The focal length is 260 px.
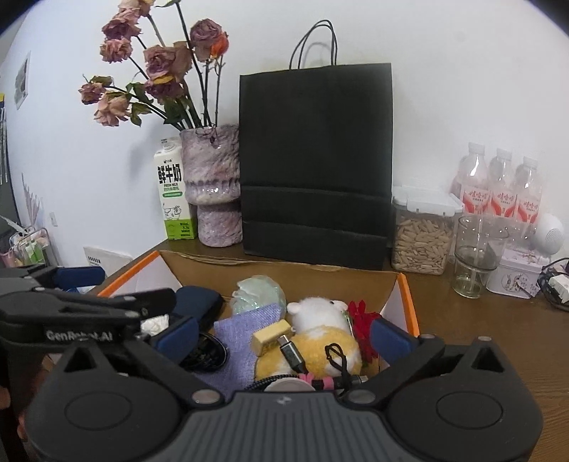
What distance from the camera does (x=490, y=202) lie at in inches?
13.77

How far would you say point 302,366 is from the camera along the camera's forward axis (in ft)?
0.627

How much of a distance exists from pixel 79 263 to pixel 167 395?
152.1cm

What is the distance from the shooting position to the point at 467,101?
327 millimetres

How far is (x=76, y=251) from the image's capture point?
3.507ft

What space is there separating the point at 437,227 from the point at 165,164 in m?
0.534

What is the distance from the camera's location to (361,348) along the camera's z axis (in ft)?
0.748

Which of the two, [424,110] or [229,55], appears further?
[229,55]

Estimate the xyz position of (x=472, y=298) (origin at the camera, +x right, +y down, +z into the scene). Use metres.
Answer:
(0.288, 0.065, 0.329)

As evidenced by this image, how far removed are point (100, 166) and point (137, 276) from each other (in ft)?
2.358

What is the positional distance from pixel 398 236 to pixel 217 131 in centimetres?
35.4

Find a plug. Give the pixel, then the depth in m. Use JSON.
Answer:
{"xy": [291, 350], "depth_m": 0.198}

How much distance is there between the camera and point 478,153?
13.18 inches

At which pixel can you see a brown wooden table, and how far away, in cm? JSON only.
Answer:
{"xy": [498, 330], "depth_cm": 26.2}

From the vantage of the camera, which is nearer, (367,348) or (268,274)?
(367,348)

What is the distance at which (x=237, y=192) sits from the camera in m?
0.481

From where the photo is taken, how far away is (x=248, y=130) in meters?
0.401

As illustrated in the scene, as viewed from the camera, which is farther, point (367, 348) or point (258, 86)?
point (258, 86)

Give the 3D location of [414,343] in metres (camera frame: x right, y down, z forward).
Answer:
(0.050, 0.034, 0.091)
